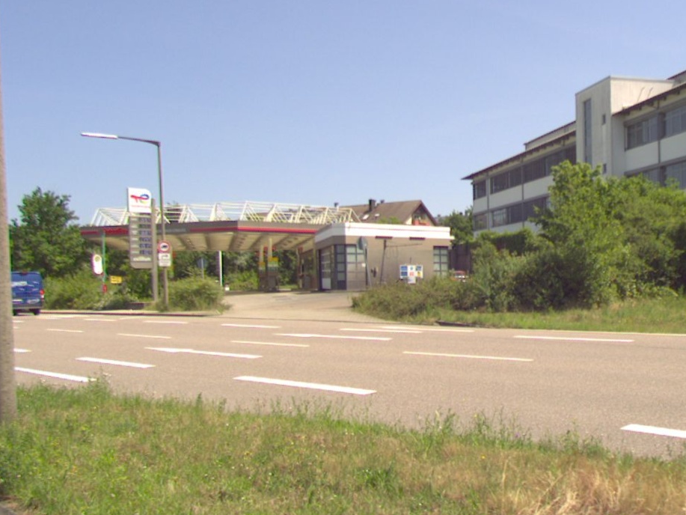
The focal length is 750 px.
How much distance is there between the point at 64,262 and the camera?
216 ft

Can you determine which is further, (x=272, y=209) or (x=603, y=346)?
(x=272, y=209)

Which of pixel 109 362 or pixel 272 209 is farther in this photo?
pixel 272 209

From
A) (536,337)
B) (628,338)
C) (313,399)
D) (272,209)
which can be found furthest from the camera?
(272,209)

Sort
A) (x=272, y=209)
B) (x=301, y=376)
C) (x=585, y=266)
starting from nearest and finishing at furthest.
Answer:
1. (x=301, y=376)
2. (x=585, y=266)
3. (x=272, y=209)

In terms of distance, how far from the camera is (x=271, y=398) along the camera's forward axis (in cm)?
1035

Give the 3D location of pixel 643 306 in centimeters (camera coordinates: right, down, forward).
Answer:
(1015, 159, 2403)

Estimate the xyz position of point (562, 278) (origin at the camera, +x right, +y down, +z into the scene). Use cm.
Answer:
(734, 67, 2422)

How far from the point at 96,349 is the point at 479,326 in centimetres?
1073

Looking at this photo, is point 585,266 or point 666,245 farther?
point 666,245

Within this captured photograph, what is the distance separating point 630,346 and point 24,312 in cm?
3874

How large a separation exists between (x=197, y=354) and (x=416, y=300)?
11664 mm

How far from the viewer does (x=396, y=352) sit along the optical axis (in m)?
15.8

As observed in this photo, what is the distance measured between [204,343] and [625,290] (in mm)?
14994

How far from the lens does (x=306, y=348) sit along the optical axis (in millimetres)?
17840

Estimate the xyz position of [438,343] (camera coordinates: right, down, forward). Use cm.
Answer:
(227, 195, 1731)

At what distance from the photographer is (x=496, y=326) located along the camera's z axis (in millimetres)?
21942

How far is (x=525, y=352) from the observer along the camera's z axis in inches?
565

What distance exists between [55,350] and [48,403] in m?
12.4

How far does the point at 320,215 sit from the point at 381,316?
127ft

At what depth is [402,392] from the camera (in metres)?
10.1

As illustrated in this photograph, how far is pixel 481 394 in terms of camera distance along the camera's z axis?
953cm

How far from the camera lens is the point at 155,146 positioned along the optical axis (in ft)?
132
